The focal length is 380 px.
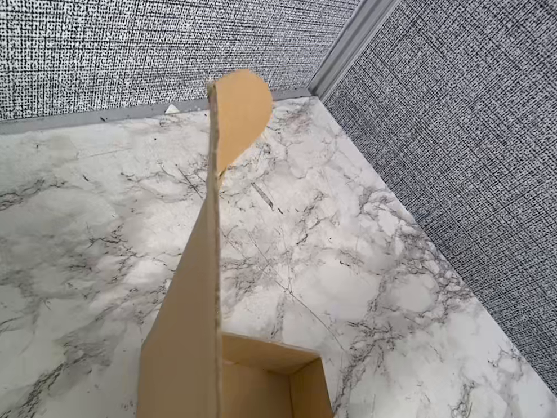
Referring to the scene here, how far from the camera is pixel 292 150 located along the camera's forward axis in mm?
596

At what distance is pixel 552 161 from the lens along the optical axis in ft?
2.100

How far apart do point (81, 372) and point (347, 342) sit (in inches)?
11.47

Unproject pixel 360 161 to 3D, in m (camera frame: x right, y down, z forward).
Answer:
(0.131, -0.071, 0.694)

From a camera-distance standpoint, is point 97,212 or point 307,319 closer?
point 97,212

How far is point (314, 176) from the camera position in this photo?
1.939 feet

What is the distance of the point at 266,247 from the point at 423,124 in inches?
16.25

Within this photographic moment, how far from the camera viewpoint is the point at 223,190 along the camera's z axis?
18.18 inches

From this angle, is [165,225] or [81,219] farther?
[165,225]

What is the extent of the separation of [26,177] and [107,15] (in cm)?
17.5

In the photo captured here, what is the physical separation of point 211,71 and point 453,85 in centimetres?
39.2

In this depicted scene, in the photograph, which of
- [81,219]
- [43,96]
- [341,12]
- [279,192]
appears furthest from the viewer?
[341,12]

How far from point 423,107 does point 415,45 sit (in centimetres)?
9.4

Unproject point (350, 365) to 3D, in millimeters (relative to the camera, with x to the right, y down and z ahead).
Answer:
(76, 162, 422)

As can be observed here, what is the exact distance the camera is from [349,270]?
0.513 metres

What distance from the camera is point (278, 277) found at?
43.2 centimetres

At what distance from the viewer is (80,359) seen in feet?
0.853

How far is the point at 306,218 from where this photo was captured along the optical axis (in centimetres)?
52.3

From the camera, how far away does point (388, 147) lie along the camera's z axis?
763mm

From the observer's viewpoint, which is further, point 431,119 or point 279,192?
point 431,119

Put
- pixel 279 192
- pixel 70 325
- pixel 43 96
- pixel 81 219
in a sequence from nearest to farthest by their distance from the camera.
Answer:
pixel 70 325 → pixel 81 219 → pixel 43 96 → pixel 279 192

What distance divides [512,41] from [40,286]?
0.689 meters

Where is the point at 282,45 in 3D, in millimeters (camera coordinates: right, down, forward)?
(-1, -235, 631)
